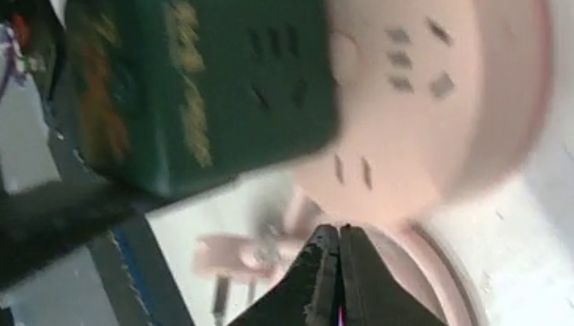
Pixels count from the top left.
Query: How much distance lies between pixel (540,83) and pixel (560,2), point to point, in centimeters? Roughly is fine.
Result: 2 cm
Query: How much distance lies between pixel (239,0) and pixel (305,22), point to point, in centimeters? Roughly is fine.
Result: 2 cm
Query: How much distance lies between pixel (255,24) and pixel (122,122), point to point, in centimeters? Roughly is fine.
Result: 4 cm
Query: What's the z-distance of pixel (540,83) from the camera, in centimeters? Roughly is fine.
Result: 17 cm
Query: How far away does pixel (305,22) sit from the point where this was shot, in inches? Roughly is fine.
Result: 7 in
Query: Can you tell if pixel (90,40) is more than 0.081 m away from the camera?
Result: yes
